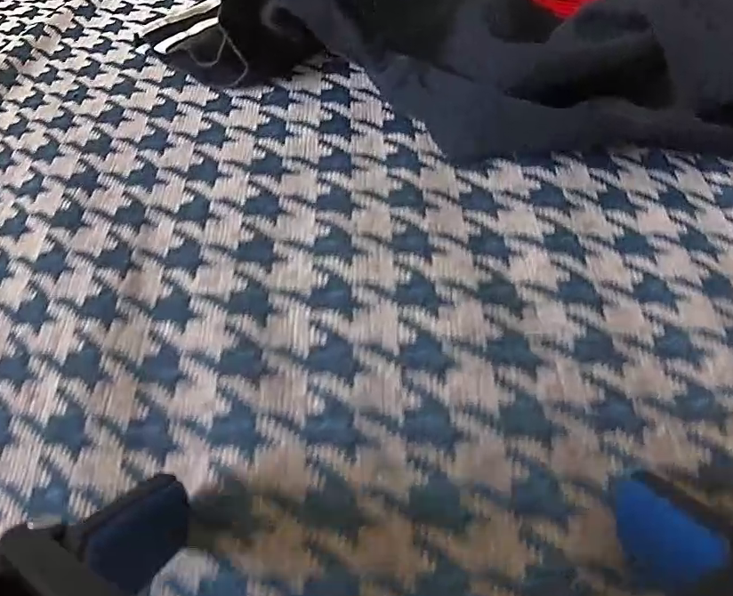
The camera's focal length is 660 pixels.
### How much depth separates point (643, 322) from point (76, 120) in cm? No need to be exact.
8 centimetres

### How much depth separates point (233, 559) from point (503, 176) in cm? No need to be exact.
9 centimetres

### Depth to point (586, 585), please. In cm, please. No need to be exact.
13 centimetres

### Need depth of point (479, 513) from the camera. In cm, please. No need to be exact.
15 centimetres

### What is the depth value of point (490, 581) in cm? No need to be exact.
14 centimetres

